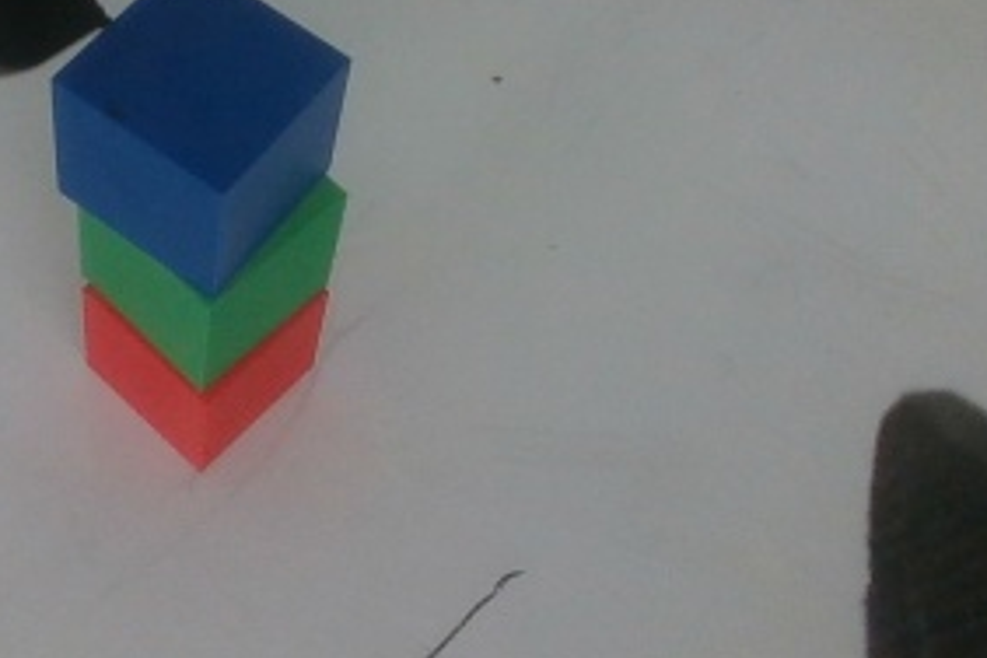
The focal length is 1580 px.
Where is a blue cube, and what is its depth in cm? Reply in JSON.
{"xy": [201, 92], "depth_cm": 35.5}
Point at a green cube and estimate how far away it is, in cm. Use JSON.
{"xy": [201, 327], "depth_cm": 40.3}
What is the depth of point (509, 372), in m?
0.511
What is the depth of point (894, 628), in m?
0.114
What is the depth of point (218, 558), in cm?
47.3
